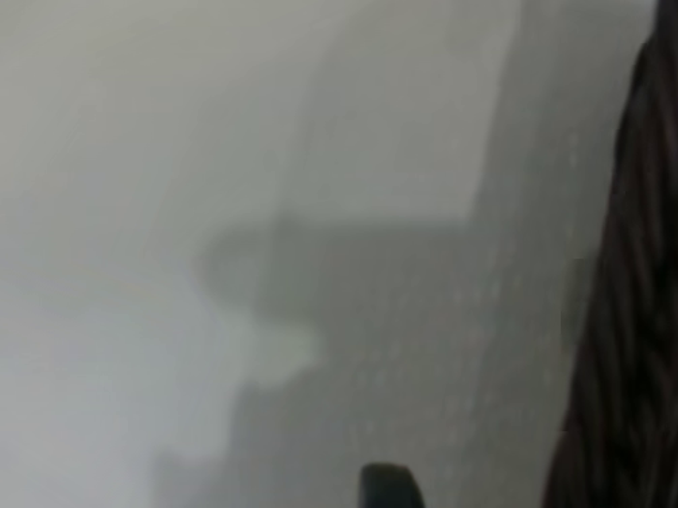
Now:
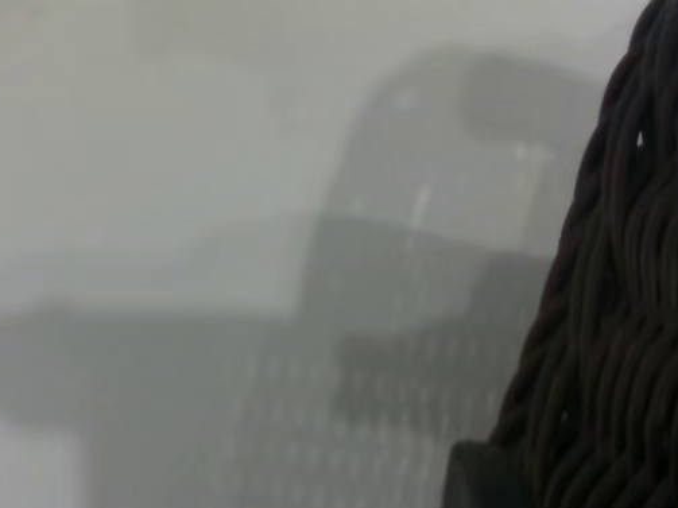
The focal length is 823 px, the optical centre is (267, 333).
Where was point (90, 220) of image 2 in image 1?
[229, 60]
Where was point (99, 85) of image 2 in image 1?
out of view
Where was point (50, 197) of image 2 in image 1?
[196, 37]
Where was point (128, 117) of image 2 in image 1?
out of view
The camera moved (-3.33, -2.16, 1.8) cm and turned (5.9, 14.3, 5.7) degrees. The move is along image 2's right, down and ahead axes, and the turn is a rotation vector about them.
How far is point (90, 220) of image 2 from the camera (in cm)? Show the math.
In image 1: (229, 60)
Lens distortion: small
Corrected for the turn = (229, 60) rotated by (-5.9, -14.3, -5.7) degrees = (-3, 157)
Parallax in x = -3 - 90 = -93 px
Pixels from centre = -3 - 267 = -270 px
Depth = (focal length · move right - pixels from centre · move ahead) / parallax = (823 · (-3.33) - (-270) · 1.8) / (-93) = (-2740.59 - (-486)) / (-93) = -2254.59 / (-93) = 24.2 cm
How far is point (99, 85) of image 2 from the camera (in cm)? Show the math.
In image 1: out of view, so can't triangulate
Depth by eye ≈ 24.2 cm
